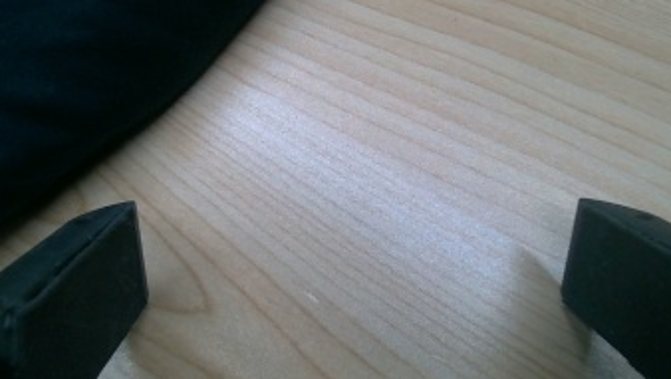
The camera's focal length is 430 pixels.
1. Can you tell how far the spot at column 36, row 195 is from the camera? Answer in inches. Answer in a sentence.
Looking through the camera, the spot at column 36, row 195 is about 3.8 inches away.
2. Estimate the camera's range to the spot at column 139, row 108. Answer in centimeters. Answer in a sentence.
The range from the camera to the spot at column 139, row 108 is 10.3 centimeters.
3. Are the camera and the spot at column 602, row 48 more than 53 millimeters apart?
Yes
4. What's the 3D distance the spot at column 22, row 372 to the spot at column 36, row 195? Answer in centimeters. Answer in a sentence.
Between the spot at column 22, row 372 and the spot at column 36, row 195, the distance is 6.1 centimeters.
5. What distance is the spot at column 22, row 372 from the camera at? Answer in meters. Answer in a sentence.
From the viewpoint of this photo, the spot at column 22, row 372 is 0.049 meters away.
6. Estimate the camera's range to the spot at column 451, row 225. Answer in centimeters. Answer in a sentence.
From where the picture was taken, the spot at column 451, row 225 is about 10.3 centimeters away.
